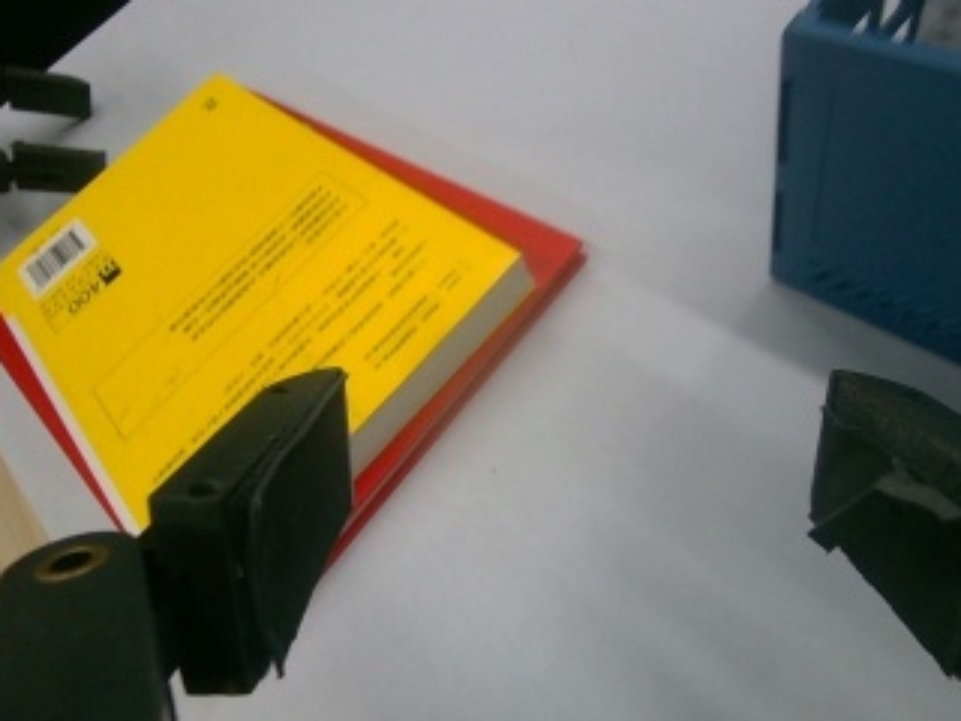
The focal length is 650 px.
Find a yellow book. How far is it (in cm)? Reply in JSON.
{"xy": [244, 262], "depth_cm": 24.3}
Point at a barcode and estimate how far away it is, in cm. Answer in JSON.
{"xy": [61, 253], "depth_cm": 28.4}
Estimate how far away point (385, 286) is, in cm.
21.6
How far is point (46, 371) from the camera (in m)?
0.250
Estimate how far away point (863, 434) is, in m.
0.085
